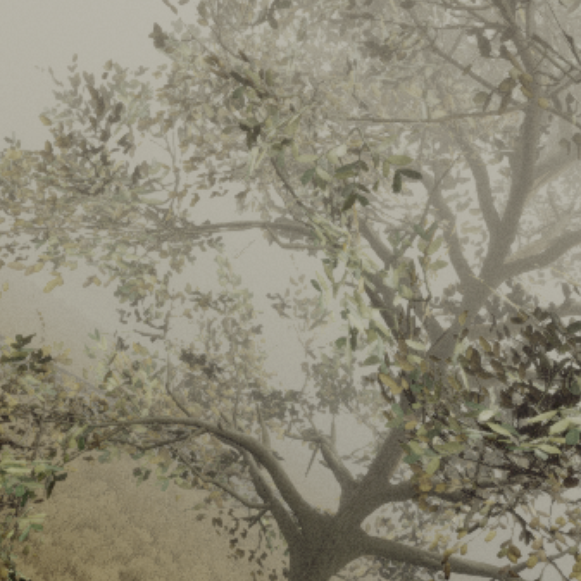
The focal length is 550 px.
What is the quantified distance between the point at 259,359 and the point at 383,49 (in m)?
8.94

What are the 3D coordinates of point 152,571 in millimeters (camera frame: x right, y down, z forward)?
(-2836, 5827, 11838)

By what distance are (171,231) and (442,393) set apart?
4.98 m

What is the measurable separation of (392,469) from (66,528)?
22.5 feet

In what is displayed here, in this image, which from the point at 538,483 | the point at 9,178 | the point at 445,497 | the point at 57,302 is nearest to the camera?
the point at 538,483

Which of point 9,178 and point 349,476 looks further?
point 349,476

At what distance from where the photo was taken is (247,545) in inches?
698

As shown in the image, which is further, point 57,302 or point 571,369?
point 57,302

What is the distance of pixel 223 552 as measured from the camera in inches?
630

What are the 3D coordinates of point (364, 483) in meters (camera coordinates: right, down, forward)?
(1.16, 2.95, 8.54)

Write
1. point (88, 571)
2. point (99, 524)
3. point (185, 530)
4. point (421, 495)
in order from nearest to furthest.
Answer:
1. point (421, 495)
2. point (88, 571)
3. point (99, 524)
4. point (185, 530)

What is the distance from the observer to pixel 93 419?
24.2ft

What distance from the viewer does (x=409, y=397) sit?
5491 mm

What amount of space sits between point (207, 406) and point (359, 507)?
580cm

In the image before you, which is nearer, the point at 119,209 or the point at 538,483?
the point at 538,483

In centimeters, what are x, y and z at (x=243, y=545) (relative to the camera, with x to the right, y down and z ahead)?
(-142, 803, 1782)

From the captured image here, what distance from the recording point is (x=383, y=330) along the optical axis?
203 inches

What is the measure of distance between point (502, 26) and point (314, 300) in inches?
314

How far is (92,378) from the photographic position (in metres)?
26.0

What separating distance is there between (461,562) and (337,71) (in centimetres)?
840

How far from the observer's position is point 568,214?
10143 millimetres

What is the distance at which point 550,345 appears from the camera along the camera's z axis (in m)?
4.64

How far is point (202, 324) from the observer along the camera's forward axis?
13.0m
